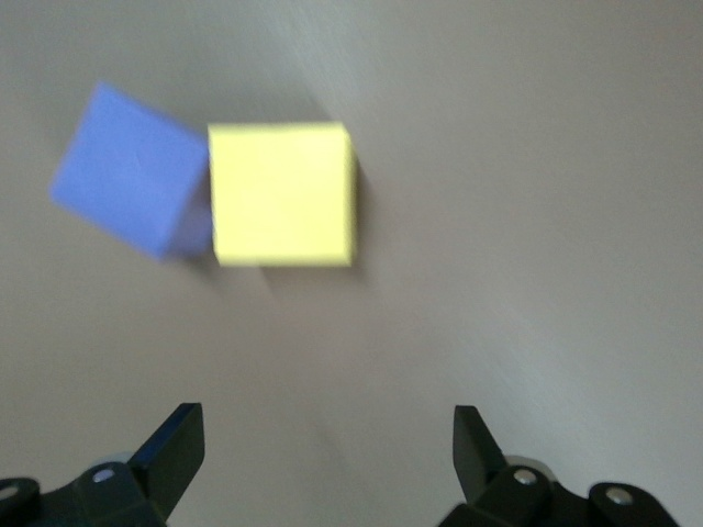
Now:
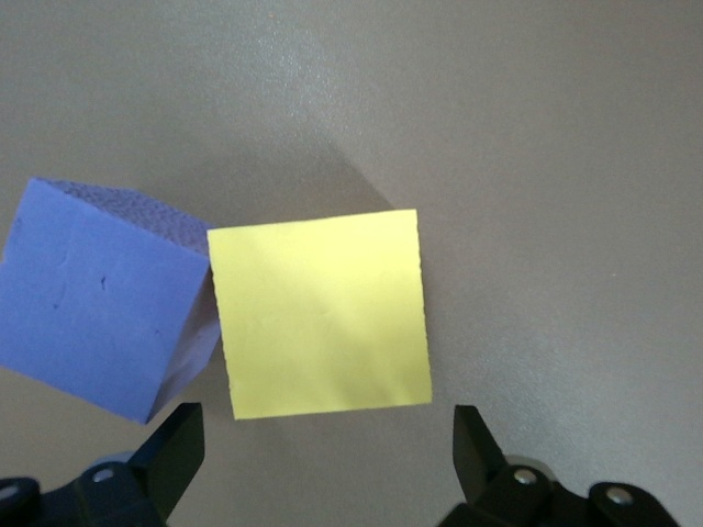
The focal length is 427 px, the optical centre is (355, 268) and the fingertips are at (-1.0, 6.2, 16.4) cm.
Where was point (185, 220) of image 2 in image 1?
[196, 131]
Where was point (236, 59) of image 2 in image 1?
[245, 21]
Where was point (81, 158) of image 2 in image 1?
[126, 87]
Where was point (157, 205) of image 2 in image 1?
[177, 122]
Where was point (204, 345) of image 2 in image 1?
[202, 226]
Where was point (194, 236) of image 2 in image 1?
[201, 138]
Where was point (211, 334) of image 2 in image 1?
[208, 219]
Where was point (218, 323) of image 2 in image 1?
[211, 200]
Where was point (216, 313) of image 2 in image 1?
[211, 192]
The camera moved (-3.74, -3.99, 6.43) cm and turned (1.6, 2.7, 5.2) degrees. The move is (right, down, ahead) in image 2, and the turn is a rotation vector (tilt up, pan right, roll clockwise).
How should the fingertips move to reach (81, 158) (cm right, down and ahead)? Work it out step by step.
Same point in image 1: (126, 87)
Lens distortion: small, but the parallax is too slight for a reliable depth
Estimated depth ≈ 18.2 cm
Right of the camera = (x - centre x) · depth / focal length = (81 - 355) · 18.2 / 427 = -11.7 cm
Down from the camera = (y - centre y) · depth / focal length = (158 - 268) · 18.2 / 427 = -4.7 cm
Offset = (right, down, depth) - fingertips = (-11.7, -4.7, 18.2) - (-1.0, 6.2, 16.4) = (-10.7, -10.9, 1.8) cm
If I closed now, would that point be between the fingertips? no
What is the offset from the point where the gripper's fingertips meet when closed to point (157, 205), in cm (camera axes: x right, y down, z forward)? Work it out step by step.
Same point in image 1: (177, 122)
Lens distortion: small
With the camera's turn undone = (177, 122) rotated by (-1.6, -2.7, -5.2) degrees = (142, 150)
Disparity in y = 150 - 205 = -55 px
Pixels from centre = 150 - 268 = -118 px
Depth = (focal length · move down - pixels from centre · move ahead) / disparity = (427 · (-3.99) - (-118) · 6.43) / (-55) = (-1703.73 - (-758.74)) / (-55) = -944.99 / (-55) = 17.2 cm
Right of the camera = (x - centre x) · depth / focal length = (157 - 355) · 17.2 / 427 = -8.0 cm
Down from the camera = (y - centre y) · depth / focal length = (205 - 268) · 17.2 / 427 = -2.5 cm
Offset = (right, down, depth) - fingertips = (-8.0, -2.5, 17.2) - (-1.0, 6.2, 16.4) = (-7.0, -8.7, 0.8) cm
If I closed now, would that point be between the fingertips? no
